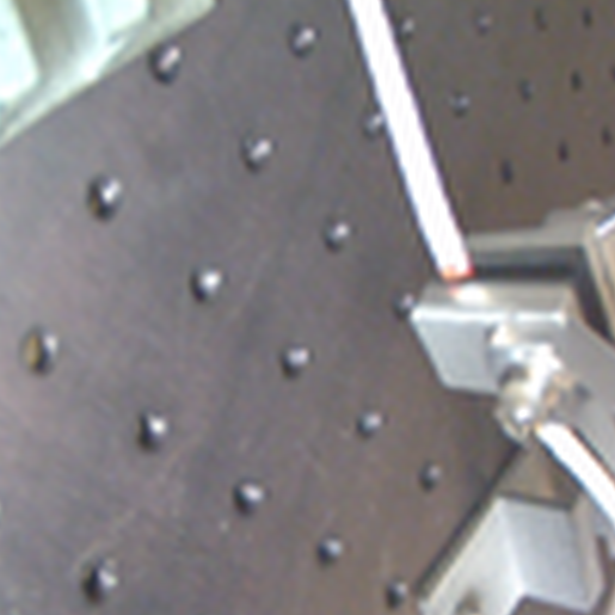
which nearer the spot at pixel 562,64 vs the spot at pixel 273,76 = the spot at pixel 273,76
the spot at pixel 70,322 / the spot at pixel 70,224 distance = 13 mm
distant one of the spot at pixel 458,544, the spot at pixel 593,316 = the spot at pixel 458,544
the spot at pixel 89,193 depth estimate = 115 mm
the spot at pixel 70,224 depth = 112 mm
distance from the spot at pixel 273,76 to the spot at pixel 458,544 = 105 mm
